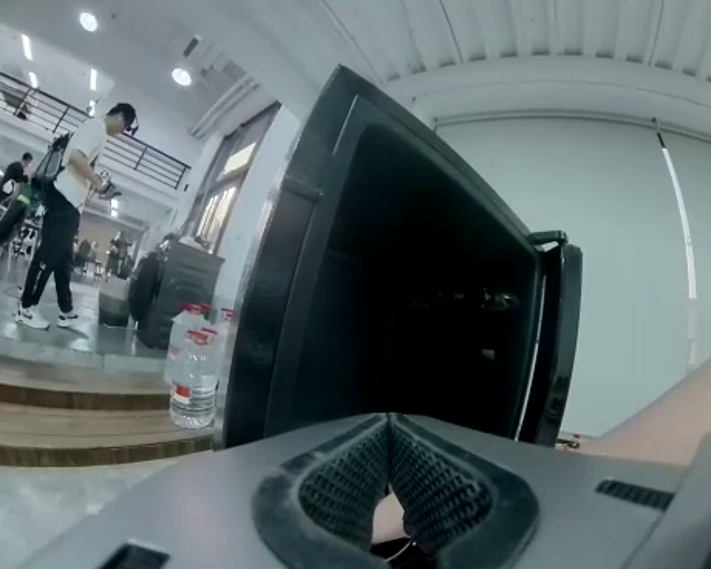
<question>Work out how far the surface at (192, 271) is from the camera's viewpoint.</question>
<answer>6.3ft</answer>
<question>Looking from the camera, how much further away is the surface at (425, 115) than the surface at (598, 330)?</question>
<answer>3.1ft</answer>
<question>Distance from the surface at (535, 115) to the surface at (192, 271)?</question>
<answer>10.5ft</answer>
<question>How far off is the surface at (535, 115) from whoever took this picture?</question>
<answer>4.5ft</answer>
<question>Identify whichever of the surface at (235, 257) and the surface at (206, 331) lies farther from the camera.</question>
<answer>the surface at (235, 257)</answer>
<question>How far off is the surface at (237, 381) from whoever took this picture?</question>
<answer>0.4ft</answer>
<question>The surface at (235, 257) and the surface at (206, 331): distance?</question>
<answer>5.3ft</answer>
